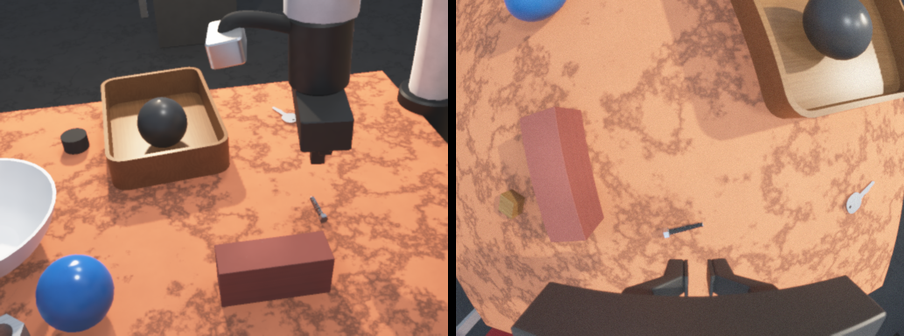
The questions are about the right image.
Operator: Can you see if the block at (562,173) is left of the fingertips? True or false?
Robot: True
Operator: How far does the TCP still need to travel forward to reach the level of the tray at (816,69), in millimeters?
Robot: 67 millimeters
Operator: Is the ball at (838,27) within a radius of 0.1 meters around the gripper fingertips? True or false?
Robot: False
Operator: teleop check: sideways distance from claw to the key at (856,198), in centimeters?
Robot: 18.9 centimeters to the right
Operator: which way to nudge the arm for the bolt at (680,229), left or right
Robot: Left
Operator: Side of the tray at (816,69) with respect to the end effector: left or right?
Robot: Right
